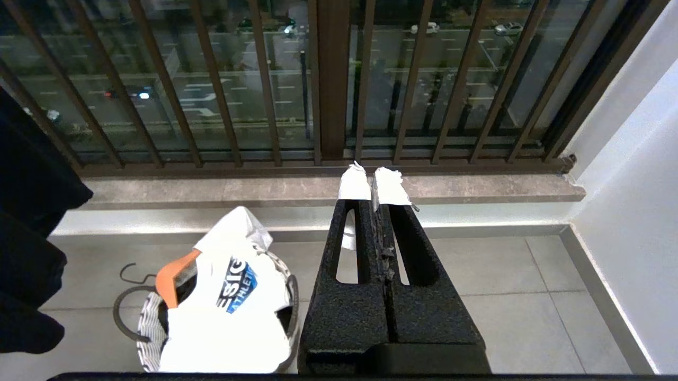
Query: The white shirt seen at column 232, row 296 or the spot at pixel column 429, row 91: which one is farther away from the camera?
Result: spot at pixel column 429, row 91
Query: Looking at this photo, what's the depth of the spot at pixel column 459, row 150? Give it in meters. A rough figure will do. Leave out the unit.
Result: 1.12
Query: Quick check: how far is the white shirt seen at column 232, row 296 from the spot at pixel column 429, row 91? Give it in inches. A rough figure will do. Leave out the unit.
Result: 29
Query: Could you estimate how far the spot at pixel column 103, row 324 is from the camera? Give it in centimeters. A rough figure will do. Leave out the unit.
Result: 109
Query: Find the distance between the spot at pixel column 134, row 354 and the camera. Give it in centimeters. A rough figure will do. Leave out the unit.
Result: 104
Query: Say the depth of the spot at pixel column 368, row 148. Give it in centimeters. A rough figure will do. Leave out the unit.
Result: 110
